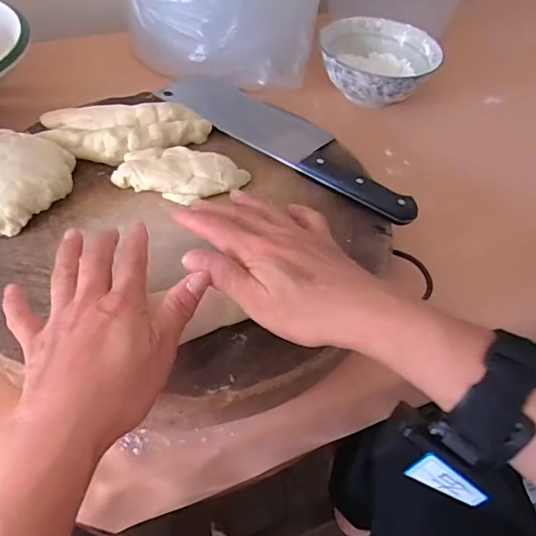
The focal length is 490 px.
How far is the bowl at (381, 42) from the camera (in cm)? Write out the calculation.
Edge pixels: (321, 55), (443, 55)
Actual size across the line of sight ~ 15.4 cm
Size in the image = 443 - 321 = 122 px
Distance from the camera = focal length * actual size / size in the image = 490 * 15.4 / 122 = 61.9 cm
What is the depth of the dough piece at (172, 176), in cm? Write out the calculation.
Edge pixels: (119, 164), (242, 186)
Actual size across the line of sight ~ 10.9 cm
Size in the image = sqrt((242 - 119)**2 + (186 - 164)**2) = 125 px
Distance from the camera = focal length * actual size / size in the image = 490 * 10.9 / 125 = 42.7 cm
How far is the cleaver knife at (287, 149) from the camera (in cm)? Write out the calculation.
Edge pixels: (179, 81), (418, 209)
Actual size across the line of sight ~ 26.6 cm
Size in the image = sqrt((418 - 179)**2 + (209 - 81)**2) = 271 px
Distance from the camera = focal length * actual size / size in the image = 490 * 26.6 / 271 = 48.1 cm
